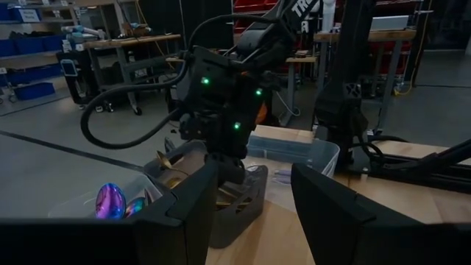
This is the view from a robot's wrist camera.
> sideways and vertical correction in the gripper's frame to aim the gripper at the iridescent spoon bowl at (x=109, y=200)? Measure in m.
left: 0.205m, down: 0.161m
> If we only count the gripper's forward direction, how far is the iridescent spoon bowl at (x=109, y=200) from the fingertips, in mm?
207mm
